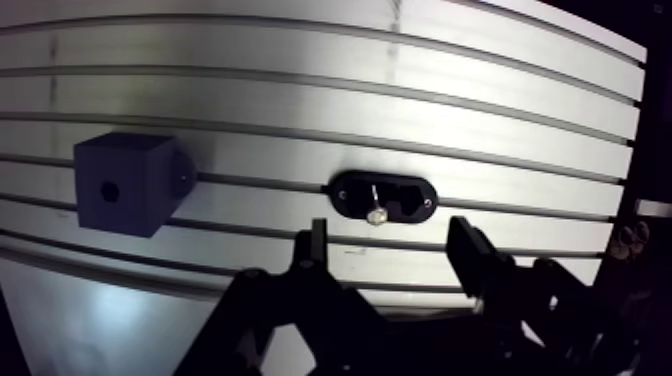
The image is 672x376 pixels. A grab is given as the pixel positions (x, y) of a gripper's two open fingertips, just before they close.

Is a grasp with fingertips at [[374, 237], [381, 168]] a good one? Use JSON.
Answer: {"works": true}

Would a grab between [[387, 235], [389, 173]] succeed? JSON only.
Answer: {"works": true}

